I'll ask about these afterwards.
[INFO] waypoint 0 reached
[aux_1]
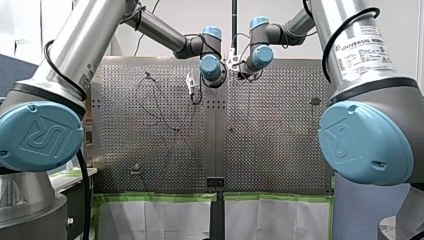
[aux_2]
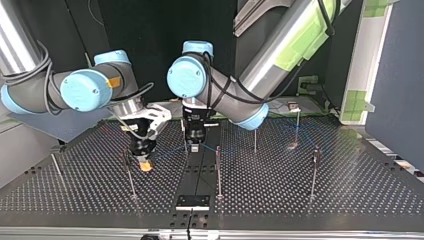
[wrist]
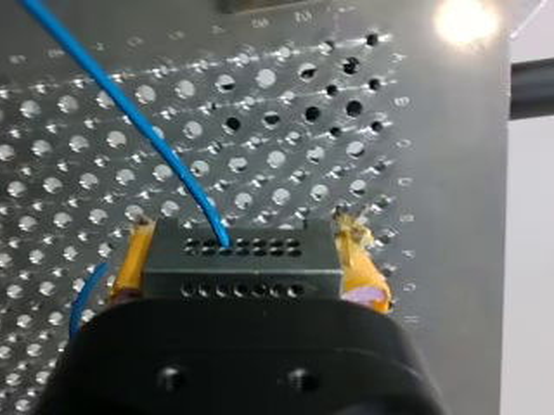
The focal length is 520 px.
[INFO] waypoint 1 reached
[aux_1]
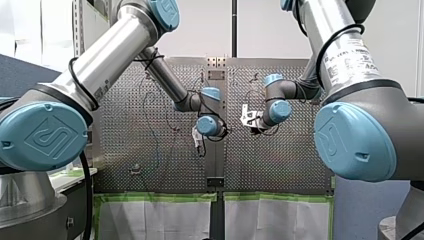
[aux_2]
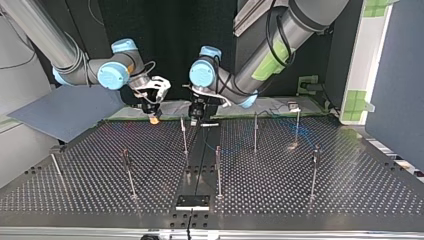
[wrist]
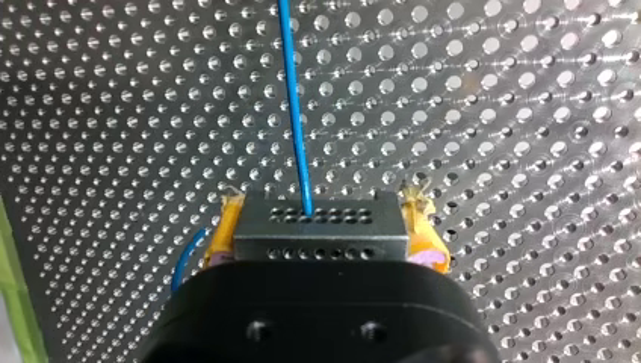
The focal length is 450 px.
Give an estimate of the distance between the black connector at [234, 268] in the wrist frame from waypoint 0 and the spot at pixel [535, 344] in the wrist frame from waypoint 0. About 33.2 cm apart.
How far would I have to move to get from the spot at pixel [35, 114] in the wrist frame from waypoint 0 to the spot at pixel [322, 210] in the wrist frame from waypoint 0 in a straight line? Roughly 16.9 cm in a straight line.
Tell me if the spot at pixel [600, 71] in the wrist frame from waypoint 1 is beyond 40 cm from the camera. nope
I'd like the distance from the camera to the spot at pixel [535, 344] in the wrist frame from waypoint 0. Approximately 36.9 cm.
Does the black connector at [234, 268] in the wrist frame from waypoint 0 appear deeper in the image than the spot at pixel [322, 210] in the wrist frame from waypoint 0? nope
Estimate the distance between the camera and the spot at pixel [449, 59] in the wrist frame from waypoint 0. Roughly 27.2 cm from the viewpoint.
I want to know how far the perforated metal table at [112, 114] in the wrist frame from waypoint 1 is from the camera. I'd say 38.7 cm.
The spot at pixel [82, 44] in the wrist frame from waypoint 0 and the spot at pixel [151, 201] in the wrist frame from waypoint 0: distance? My estimate is 9.2 cm.
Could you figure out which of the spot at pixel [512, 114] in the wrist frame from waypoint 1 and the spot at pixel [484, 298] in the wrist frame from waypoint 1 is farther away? The more distant is the spot at pixel [484, 298] in the wrist frame from waypoint 1.
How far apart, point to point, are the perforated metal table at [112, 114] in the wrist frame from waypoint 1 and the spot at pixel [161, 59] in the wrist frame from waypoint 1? Close to 7.1 cm.
